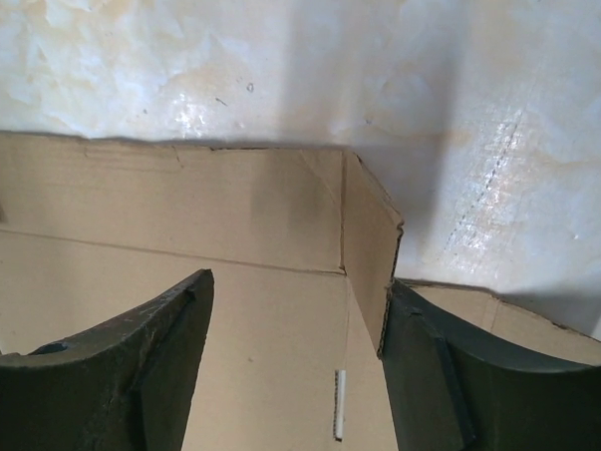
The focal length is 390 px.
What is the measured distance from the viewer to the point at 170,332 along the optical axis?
0.100 metres

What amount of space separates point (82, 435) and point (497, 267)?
0.518 ft

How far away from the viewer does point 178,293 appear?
0.112m

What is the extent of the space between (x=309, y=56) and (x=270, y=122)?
0.099 ft

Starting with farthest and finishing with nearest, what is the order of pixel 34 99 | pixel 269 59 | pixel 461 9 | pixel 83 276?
1. pixel 83 276
2. pixel 34 99
3. pixel 269 59
4. pixel 461 9

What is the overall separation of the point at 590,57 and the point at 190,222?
0.171 metres

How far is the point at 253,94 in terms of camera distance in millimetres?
159

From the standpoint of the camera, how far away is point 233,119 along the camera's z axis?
165 mm

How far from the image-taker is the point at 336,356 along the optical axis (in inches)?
8.19

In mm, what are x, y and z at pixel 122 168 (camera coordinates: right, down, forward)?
(-87, -28, 190)

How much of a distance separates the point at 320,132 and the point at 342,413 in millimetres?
163

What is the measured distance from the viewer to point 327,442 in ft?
0.788

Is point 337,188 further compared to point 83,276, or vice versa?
point 83,276

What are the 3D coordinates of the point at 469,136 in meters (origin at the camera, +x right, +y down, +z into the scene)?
(0.063, -0.033, 0.145)

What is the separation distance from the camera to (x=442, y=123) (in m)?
0.146

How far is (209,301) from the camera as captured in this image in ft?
0.480

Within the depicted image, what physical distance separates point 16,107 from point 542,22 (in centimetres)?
22.7

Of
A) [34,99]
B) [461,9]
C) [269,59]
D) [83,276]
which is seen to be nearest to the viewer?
[461,9]

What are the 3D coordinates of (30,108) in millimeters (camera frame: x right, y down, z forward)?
(-132, -57, 188)

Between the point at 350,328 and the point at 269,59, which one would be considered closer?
the point at 269,59

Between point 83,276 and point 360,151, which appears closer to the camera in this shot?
point 360,151

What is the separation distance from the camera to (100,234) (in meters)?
0.212

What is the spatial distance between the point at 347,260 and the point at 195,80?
10.0 centimetres
